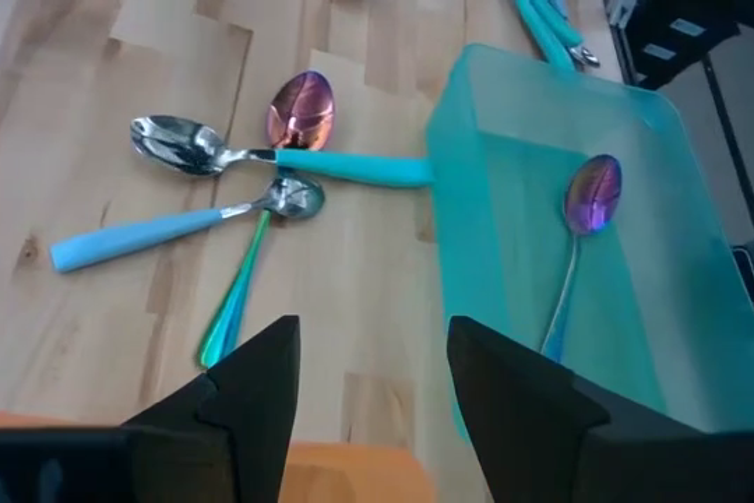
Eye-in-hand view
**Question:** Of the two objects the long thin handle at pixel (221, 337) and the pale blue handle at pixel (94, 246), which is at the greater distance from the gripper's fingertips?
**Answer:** pale blue handle

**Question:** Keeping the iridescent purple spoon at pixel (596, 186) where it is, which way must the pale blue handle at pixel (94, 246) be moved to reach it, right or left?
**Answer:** right

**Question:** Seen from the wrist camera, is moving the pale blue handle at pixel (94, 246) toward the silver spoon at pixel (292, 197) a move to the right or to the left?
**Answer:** right

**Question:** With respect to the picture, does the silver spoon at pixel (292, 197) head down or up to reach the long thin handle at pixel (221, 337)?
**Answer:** down

